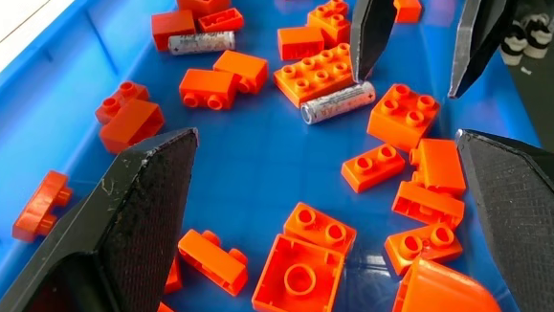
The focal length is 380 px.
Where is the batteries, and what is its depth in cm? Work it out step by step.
Pixel: (339, 101)
Edge pixels: (303, 115), (374, 90)
Span in pixels = √((374 - 303)² + (115 - 90)²) = 75 px
Real span ≈ 4.8 cm
Depth = focal length · real span / span in pixels = 380 · 4.8 / 75 = 24.3 cm
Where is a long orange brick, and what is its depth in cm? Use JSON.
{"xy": [315, 73], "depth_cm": 24.4}
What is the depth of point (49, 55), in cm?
18.7
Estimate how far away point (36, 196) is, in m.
0.17
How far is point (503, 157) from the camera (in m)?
0.08
